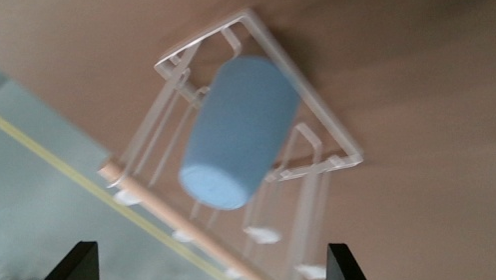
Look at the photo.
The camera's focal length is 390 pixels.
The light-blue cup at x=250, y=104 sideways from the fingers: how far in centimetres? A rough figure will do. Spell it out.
right by two centimetres
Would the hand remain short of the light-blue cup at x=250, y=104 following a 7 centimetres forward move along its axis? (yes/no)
yes
